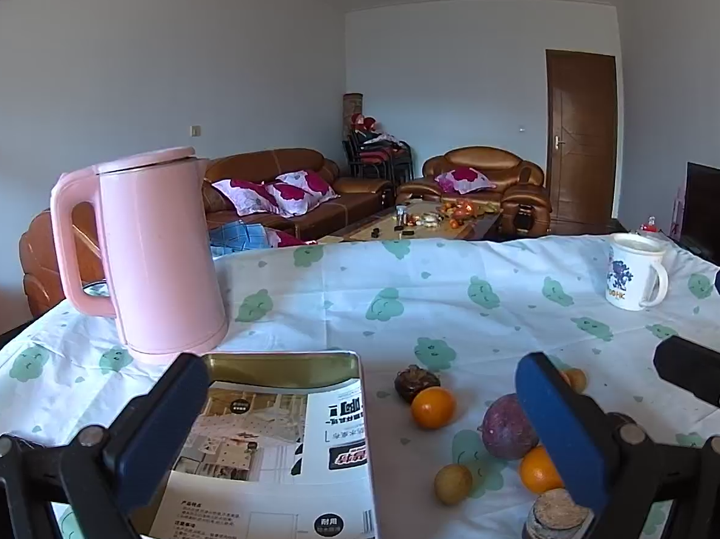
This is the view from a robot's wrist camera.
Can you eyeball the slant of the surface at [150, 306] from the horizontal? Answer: 83 deg
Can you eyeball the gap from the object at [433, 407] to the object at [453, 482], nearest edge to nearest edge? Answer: 2 inches
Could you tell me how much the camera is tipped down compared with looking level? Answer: 21 deg
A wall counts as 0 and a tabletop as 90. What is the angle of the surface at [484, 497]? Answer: 90 deg
